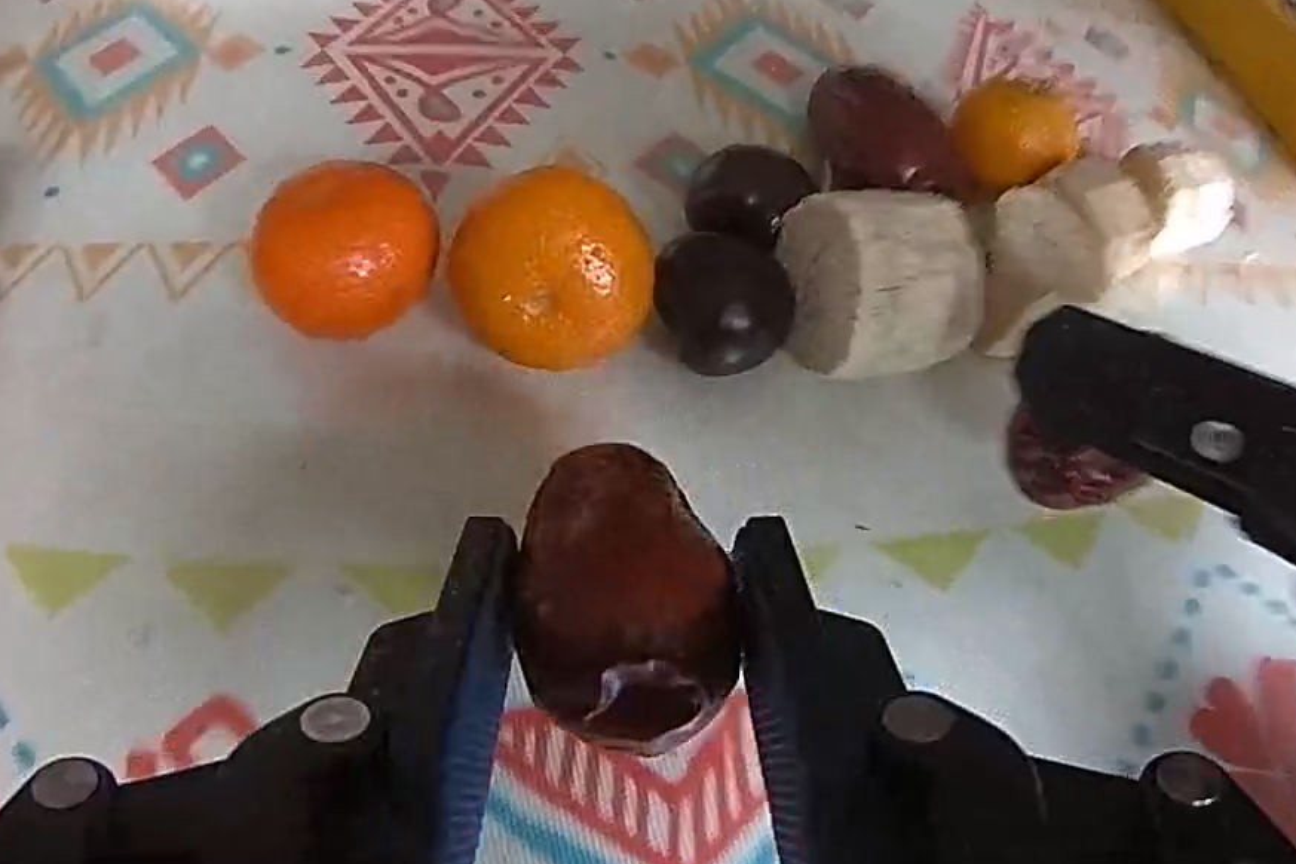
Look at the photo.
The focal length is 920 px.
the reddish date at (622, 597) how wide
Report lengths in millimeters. Roughly 27 mm.
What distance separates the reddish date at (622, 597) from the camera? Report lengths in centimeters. Roughly 10.5 cm.
